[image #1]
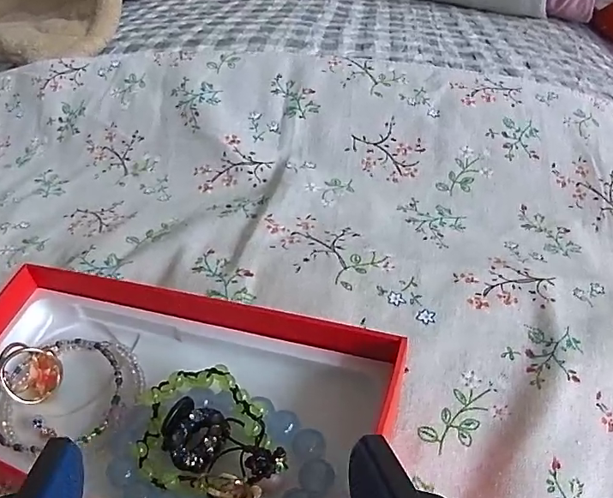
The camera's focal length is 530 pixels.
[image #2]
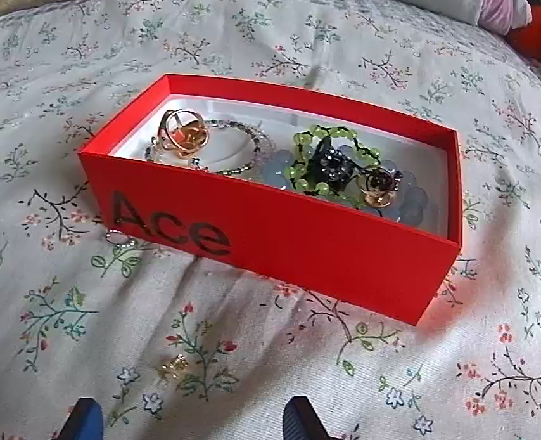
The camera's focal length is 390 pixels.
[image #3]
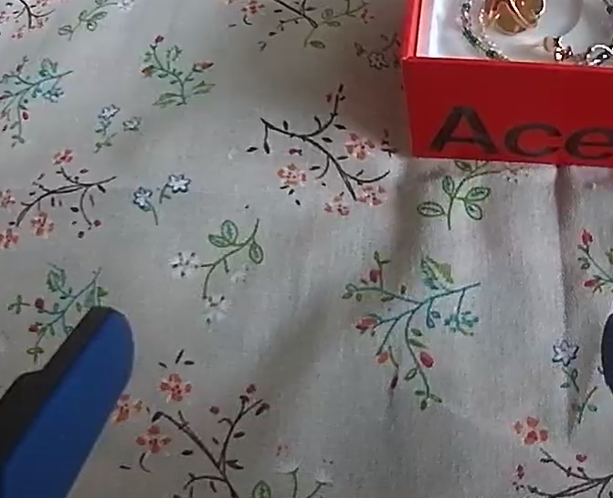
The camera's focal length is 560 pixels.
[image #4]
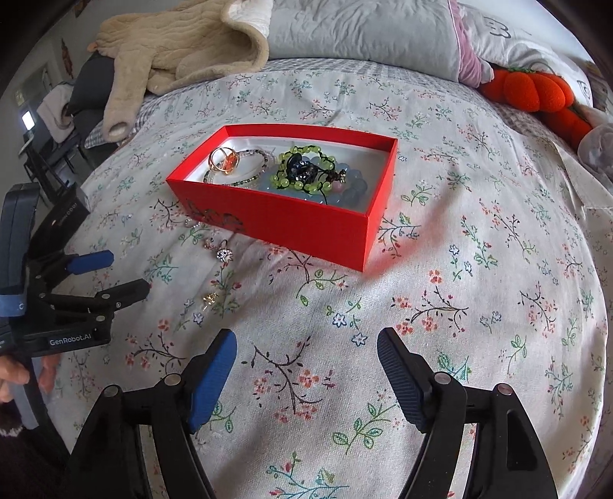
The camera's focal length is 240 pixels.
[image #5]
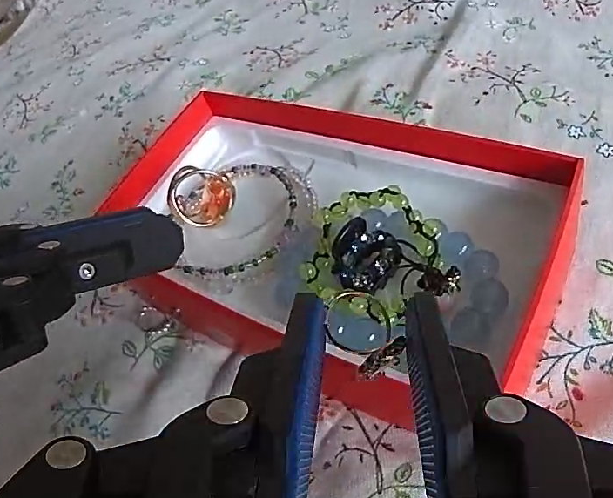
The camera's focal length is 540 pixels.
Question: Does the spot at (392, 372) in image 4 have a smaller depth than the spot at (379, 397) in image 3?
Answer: Yes

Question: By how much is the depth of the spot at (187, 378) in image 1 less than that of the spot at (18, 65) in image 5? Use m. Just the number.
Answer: 0.295

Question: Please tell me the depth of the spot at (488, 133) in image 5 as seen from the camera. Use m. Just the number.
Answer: 0.244

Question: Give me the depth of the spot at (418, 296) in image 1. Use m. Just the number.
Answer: 0.266

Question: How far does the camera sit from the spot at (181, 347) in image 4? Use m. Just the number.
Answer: 0.151

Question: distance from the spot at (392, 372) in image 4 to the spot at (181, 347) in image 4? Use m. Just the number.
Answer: 0.144

